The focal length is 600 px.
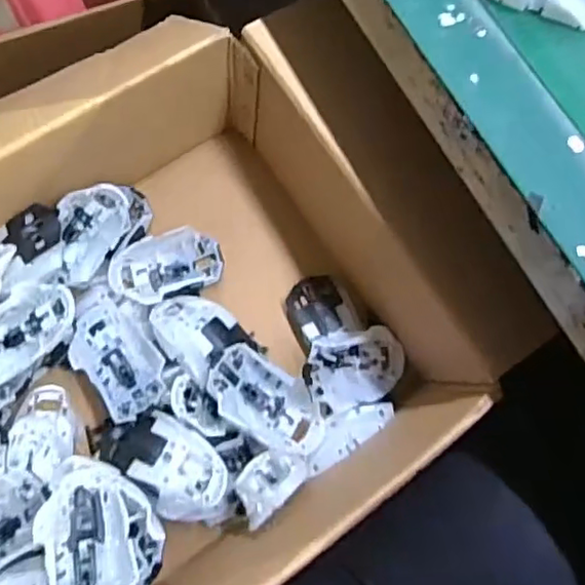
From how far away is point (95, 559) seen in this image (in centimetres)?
52.1

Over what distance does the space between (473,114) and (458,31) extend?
56mm

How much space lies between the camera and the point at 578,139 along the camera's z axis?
0.334 m

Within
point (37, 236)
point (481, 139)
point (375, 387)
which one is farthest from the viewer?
point (375, 387)

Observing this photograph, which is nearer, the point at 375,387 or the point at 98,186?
the point at 98,186

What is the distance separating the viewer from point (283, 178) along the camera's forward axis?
26.12 inches

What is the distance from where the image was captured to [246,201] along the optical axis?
2.224ft

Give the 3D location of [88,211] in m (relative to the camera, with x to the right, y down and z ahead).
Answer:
(-0.204, -0.084, 0.583)

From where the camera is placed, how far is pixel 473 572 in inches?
18.19

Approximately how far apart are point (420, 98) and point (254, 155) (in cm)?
33.2

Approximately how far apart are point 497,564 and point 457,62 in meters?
0.337

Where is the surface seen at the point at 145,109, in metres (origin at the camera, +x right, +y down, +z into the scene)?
(-0.132, -0.166, 0.506)

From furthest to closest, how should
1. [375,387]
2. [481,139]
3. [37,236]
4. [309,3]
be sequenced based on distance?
[375,387] → [37,236] → [309,3] → [481,139]

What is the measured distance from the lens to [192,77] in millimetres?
506

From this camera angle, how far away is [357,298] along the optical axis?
66.1 cm

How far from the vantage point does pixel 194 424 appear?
0.594 m

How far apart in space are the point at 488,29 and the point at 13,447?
1.719ft

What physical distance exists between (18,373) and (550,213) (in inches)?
18.60

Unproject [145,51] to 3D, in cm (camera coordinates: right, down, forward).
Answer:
(-15.7, -25.7, 58.7)

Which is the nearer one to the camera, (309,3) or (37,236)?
(309,3)

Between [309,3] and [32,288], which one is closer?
[309,3]

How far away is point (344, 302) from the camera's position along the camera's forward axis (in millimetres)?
652

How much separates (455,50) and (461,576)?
34.6cm
